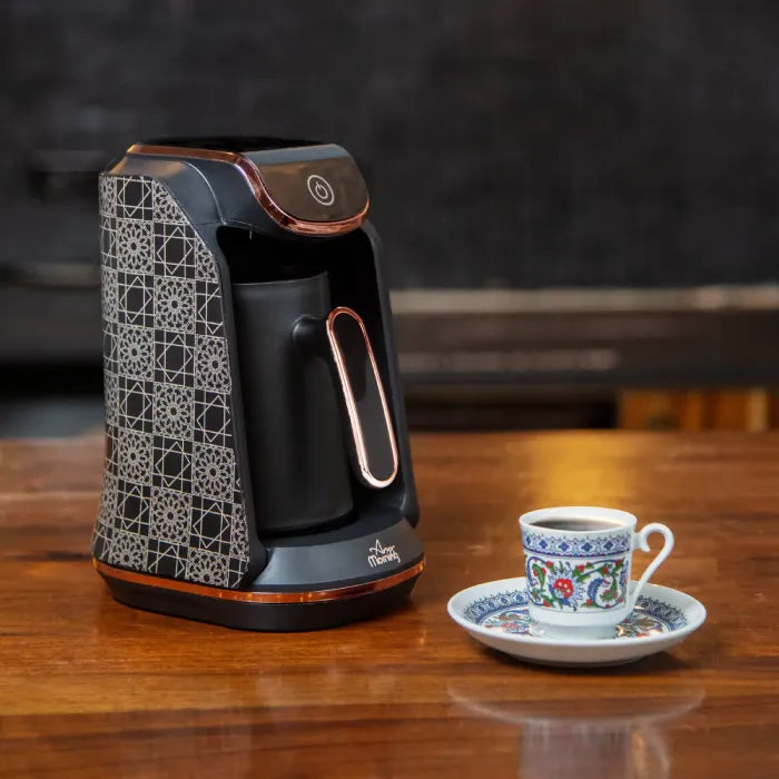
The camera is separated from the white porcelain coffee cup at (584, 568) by 1025 mm.
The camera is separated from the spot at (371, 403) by 1118 mm.
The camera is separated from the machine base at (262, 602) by 1075 mm.
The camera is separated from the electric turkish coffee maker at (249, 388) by 1097 mm.
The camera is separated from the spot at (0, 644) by 1067 mm.
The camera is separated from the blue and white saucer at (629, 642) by 997 mm.
